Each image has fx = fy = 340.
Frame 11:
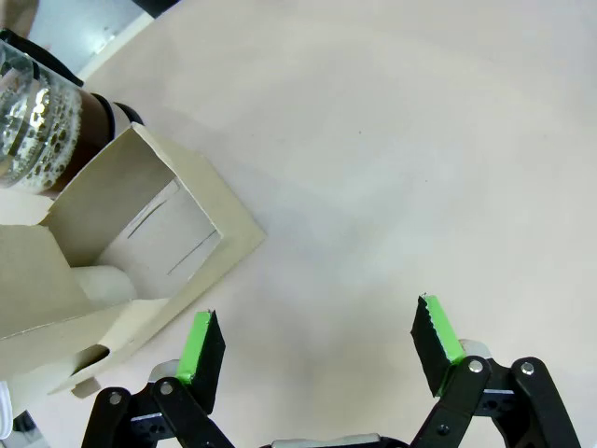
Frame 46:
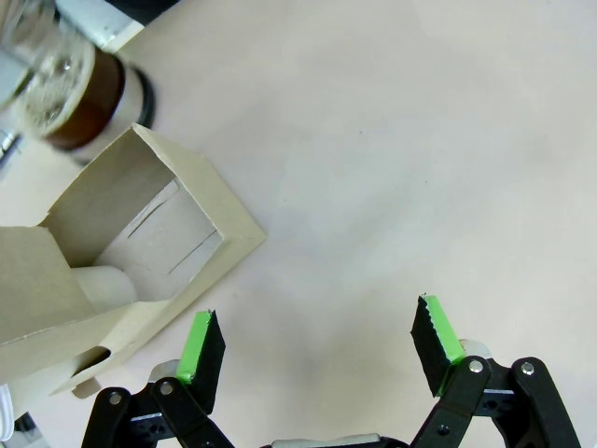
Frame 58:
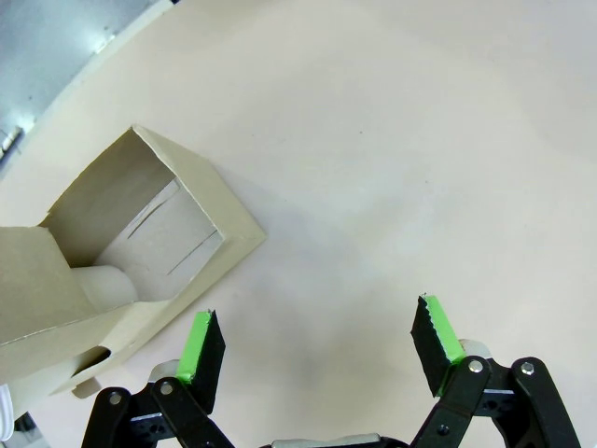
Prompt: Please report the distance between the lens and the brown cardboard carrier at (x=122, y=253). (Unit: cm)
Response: approx. 26.0 cm

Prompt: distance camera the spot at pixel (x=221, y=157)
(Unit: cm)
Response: approx. 25.3 cm

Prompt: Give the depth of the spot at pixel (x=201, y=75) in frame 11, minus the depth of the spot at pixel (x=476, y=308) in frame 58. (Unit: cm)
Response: 4.1 cm

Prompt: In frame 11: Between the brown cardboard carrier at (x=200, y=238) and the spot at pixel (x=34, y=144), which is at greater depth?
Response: the brown cardboard carrier at (x=200, y=238)

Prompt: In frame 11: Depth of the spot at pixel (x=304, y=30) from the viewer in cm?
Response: approx. 24.9 cm

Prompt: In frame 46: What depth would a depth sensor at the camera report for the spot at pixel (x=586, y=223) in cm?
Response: approx. 20.7 cm

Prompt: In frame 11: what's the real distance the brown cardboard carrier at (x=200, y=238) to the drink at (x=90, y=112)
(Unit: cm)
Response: approx. 13.1 cm

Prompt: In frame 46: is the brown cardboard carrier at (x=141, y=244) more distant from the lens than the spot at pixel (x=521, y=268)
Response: yes

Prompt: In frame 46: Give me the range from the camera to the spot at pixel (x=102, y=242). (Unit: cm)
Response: approx. 24.8 cm

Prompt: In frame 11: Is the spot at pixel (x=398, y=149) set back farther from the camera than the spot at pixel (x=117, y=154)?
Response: yes

